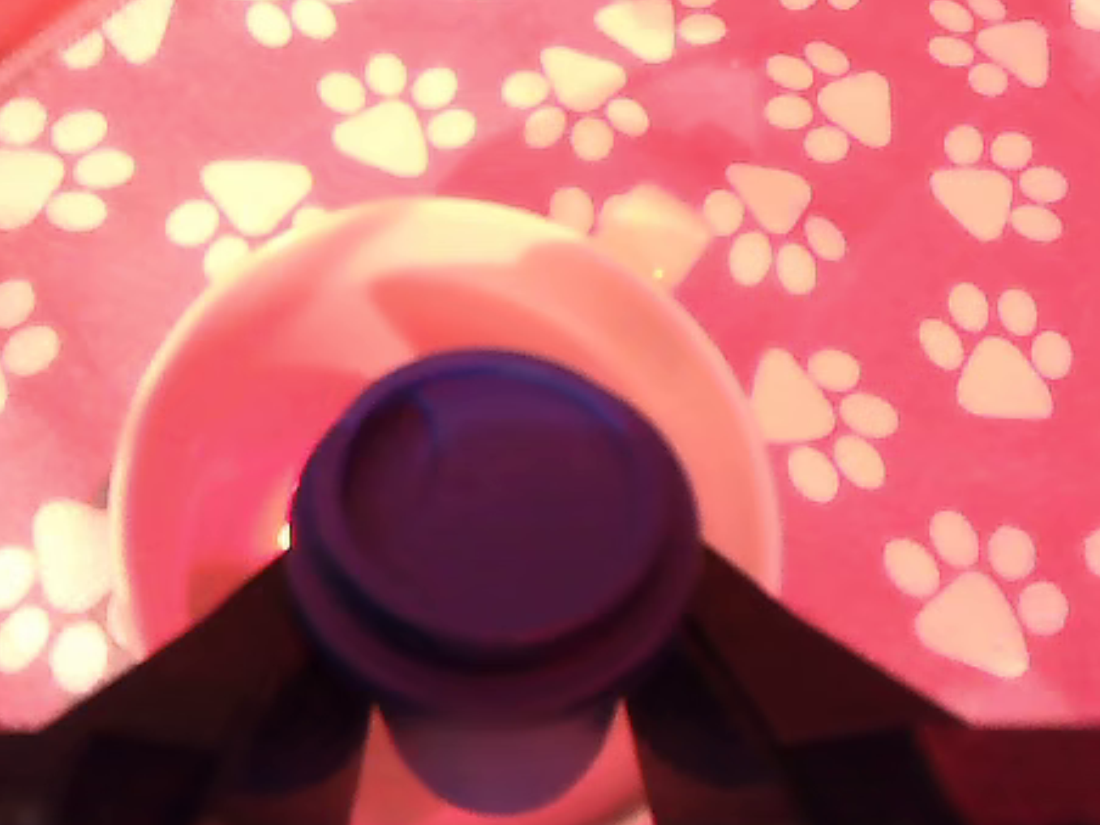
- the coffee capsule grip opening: 0.030 m.
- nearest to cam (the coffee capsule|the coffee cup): The coffee capsule.
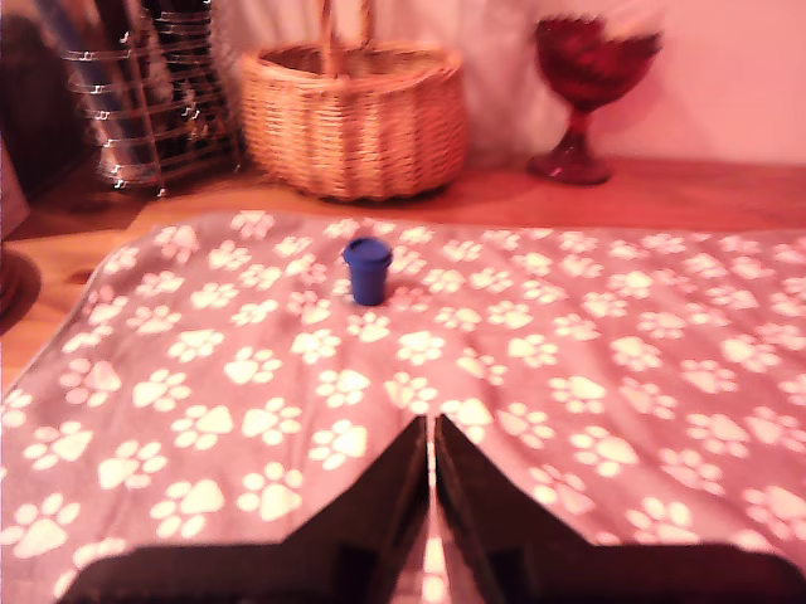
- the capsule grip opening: 0.026 m.
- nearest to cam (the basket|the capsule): The capsule.
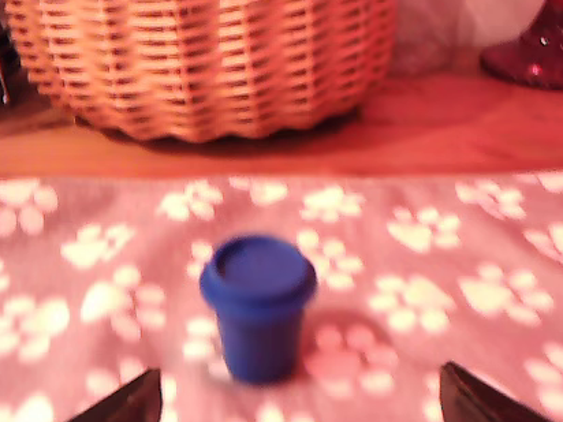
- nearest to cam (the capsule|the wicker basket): The capsule.
